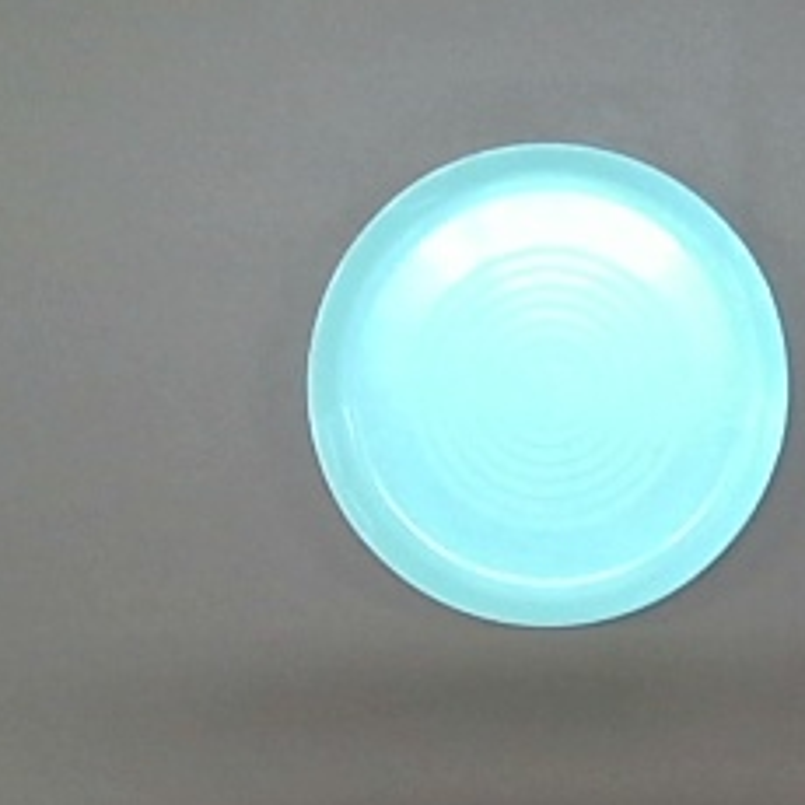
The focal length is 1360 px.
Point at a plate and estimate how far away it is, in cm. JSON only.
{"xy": [551, 358], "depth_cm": 53.4}
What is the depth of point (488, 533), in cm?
54.1
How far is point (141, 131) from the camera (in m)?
0.530
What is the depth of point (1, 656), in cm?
55.6
